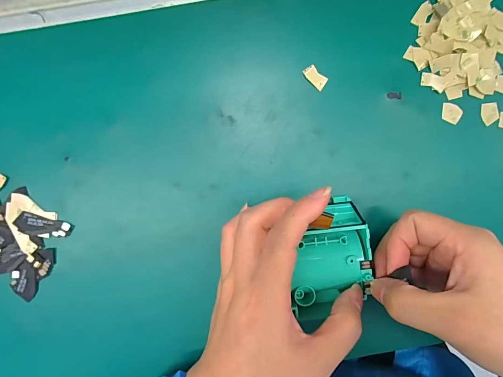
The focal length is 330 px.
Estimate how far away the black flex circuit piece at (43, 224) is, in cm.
25.2
